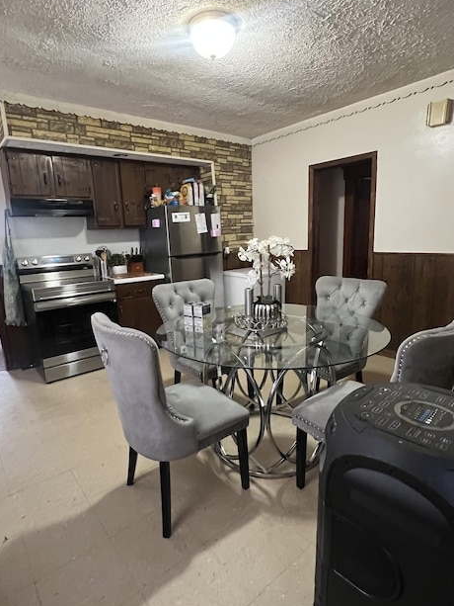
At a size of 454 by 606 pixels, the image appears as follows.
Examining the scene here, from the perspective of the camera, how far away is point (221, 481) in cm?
192

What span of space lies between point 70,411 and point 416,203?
3623 mm

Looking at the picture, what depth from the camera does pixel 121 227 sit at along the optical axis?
399cm

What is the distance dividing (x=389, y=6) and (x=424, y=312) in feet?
8.17

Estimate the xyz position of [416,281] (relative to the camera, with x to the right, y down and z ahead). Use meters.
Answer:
(1.86, -0.21, 3.44)

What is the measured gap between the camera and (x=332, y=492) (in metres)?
0.73

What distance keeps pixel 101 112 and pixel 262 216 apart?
2.42m

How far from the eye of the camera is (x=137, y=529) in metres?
1.61

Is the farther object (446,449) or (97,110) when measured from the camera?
(97,110)

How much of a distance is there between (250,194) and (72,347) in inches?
125

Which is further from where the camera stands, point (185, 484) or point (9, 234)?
point (9, 234)

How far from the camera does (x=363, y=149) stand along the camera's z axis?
12.0 ft

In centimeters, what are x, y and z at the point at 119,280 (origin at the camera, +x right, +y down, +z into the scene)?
(-117, -24, 369)

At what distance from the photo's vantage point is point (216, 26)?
2081 mm

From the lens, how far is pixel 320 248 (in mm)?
4621

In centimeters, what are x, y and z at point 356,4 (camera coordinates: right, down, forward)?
(76, -176, 206)

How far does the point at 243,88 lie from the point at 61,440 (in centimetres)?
326

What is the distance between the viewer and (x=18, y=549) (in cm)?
151

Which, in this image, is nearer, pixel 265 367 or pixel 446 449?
pixel 446 449

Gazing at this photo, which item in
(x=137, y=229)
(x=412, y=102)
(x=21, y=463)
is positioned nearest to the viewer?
(x=21, y=463)

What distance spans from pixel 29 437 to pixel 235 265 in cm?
329

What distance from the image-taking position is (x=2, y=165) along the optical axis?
328 cm

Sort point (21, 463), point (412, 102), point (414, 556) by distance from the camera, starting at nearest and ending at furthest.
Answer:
point (414, 556), point (21, 463), point (412, 102)
